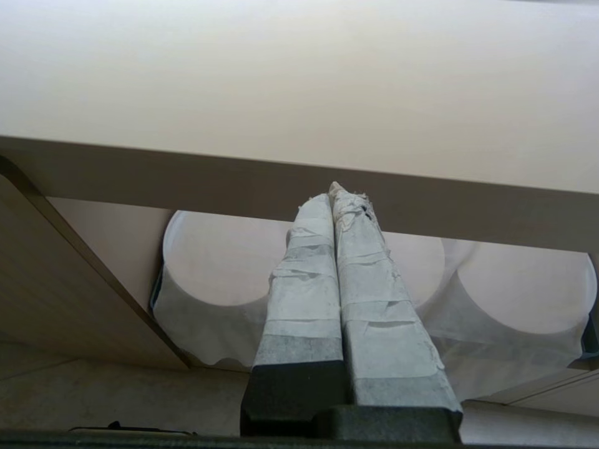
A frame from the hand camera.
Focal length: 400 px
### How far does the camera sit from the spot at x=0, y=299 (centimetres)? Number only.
66.8

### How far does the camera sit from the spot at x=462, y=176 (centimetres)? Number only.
28.7

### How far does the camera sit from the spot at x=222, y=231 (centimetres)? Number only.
72.9

